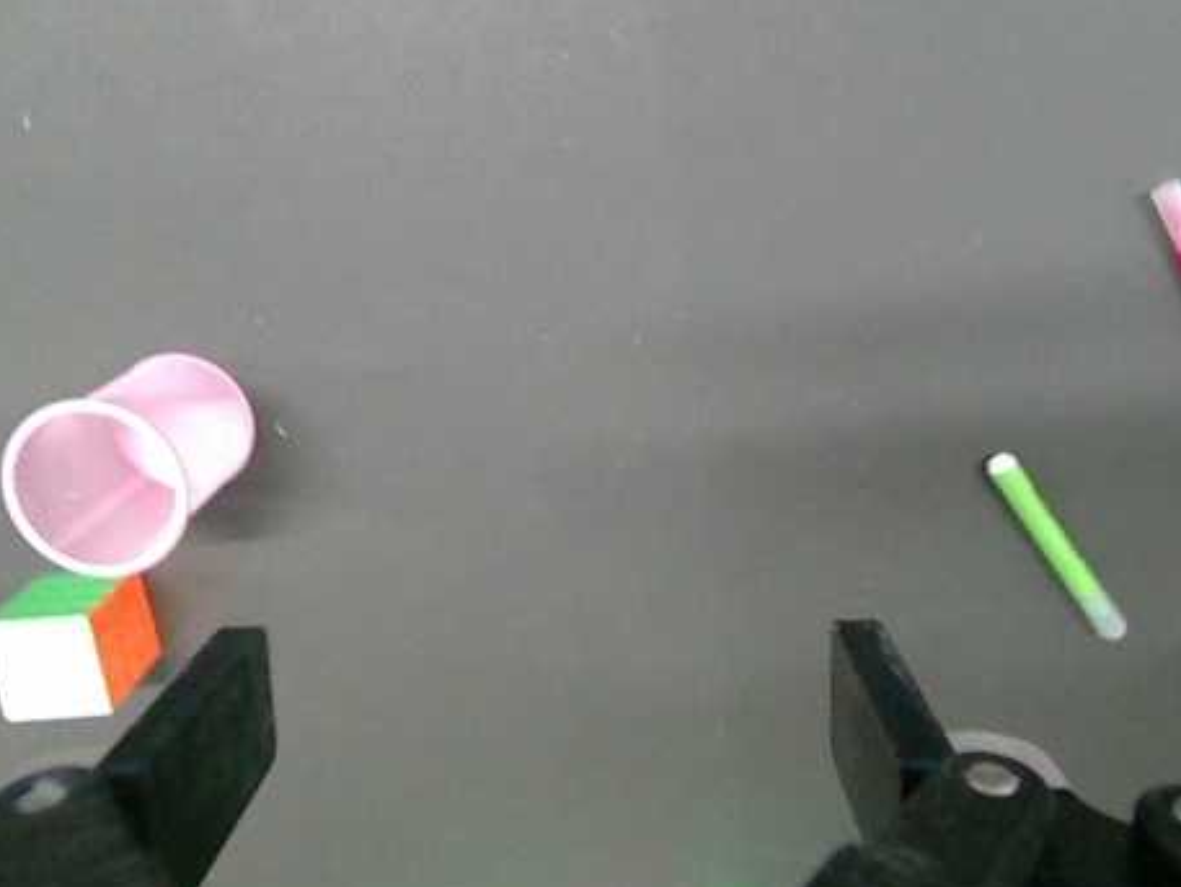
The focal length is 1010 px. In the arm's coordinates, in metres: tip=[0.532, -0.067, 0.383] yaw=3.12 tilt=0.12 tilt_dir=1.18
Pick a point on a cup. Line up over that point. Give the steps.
Cup: at (107, 471)
Going straight down, the gripper lands at: (628, 290)
Gap right in the image ≈ -0.272 m
Gap up in the image ≈ -0.085 m
Image right, in the arm's axes = (cos(yaw), sin(yaw)) = (cos(3.12), sin(3.12)) = (-1.000, 0.022)
Image up, in the arm's axes = (-sin(yaw), cos(yaw)) = (-0.022, -1.000)
Move = gap right × image right + gap up × image up = -0.272 × (-1.000, 0.022) + (-0.085) × (-0.022, -1.000) = (0.274, 0.079) m
Goal = tip + move = (0.532, -0.067) + (0.274, 0.079) = (0.806, 0.012) m
Distance to move = √(0.274² + 0.079²) = 0.285 m
Lined up before moving (within 0.02 m)? 0.285 ≥ 0.02, so no
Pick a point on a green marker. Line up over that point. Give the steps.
Green marker: at (1009, 471)
Going straight down, the gripper lands at: (628, 290)
Gap right in the image ≈ 0.206 m
Gap up in the image ≈ -0.102 m
Image right, in the arm's axes = (cos(yaw), sin(yaw)) = (cos(3.12), sin(3.12)) = (-1.000, 0.022)
Image up, in the arm's axes = (-sin(yaw), cos(yaw)) = (-0.022, -1.000)
Move = gap right × image right + gap up × image up = 0.206 × (-1.000, 0.022) + (-0.102) × (-0.022, -1.000) = (-0.204, 0.107) m
Goal = tip + move = (0.532, -0.067) + (-0.204, 0.107) = (0.328, 0.040) m
Distance to move = √((-0.204)² + 0.107²) = 0.230 m
Lined up before moving (within 0.02 m)? 0.230 ≥ 0.02, so no
